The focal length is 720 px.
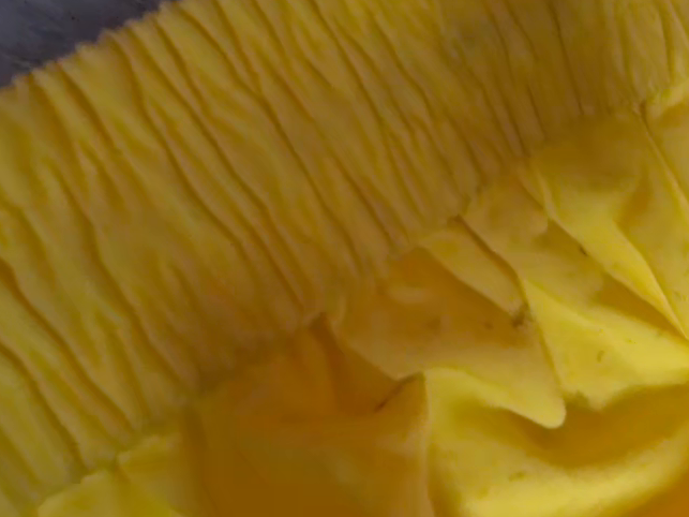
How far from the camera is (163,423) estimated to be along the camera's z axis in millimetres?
164

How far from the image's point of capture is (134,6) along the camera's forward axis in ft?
0.541

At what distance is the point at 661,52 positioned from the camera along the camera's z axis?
16.8 centimetres

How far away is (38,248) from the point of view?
159mm

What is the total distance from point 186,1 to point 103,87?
0.074 feet

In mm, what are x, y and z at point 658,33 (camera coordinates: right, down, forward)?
(78, -53, 168)

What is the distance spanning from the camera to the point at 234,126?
0.535ft

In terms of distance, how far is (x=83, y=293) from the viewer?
0.160m

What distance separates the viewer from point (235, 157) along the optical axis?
16.3 centimetres

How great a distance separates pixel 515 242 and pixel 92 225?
0.085 meters

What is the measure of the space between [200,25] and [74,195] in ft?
0.126

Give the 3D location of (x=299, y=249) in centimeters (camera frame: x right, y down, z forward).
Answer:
(-0.8, -0.2, 16.7)

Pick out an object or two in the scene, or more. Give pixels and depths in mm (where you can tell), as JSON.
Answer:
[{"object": "yellow shorts", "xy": [562, 470]}, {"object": "gathered waistband", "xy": [251, 148], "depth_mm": 163}]

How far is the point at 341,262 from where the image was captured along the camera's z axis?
6.68 inches

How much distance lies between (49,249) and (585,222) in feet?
0.354
